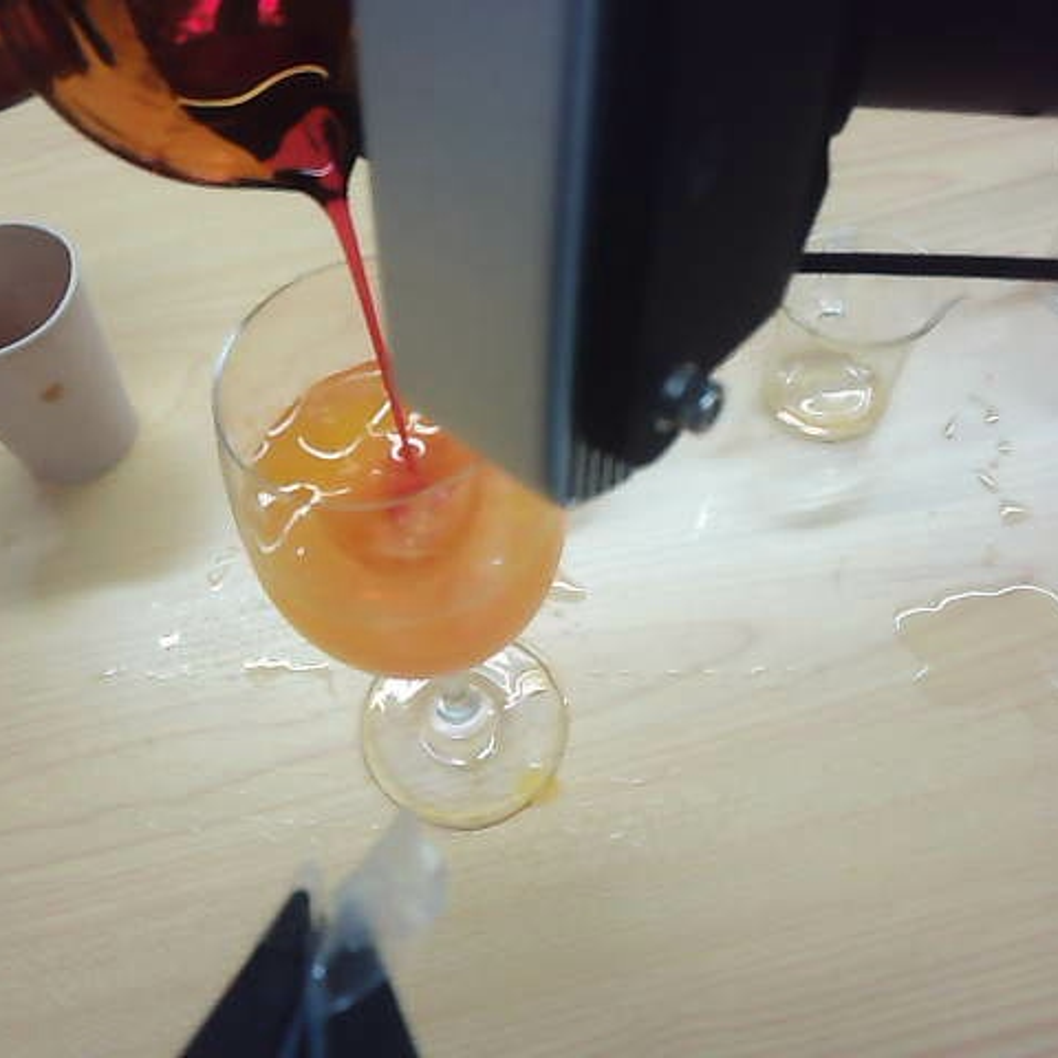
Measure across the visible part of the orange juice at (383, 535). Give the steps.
Actual size ≈ 7.2 cm
Edge pixels: (263, 442), (514, 636)
Size in pixels = sqrt((514 - 263)^2 + (636 - 442)^2) = 317 px
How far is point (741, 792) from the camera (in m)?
0.343
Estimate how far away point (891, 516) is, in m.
0.388
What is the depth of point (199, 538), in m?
0.426
